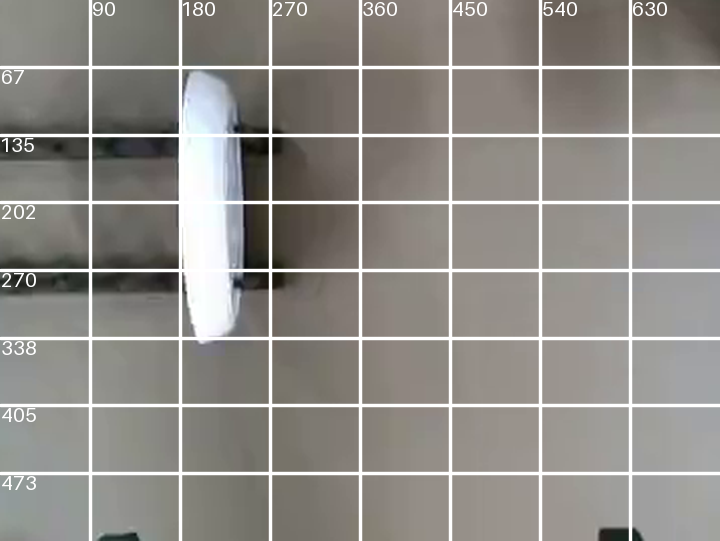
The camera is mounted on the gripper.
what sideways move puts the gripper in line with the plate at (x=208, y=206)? 11.5 centimetres left
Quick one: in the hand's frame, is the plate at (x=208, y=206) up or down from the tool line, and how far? 5.3 centimetres up
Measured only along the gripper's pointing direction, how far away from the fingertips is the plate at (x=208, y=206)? 29.9 centimetres
